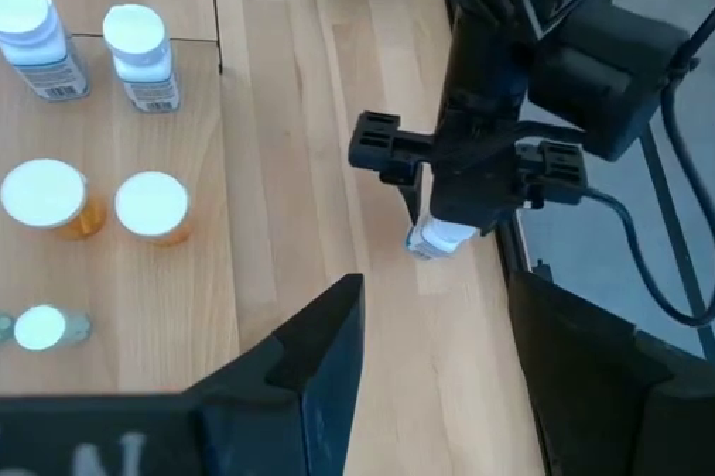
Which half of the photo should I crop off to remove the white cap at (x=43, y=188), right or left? Left
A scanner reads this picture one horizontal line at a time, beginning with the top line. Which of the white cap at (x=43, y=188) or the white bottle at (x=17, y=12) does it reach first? The white bottle
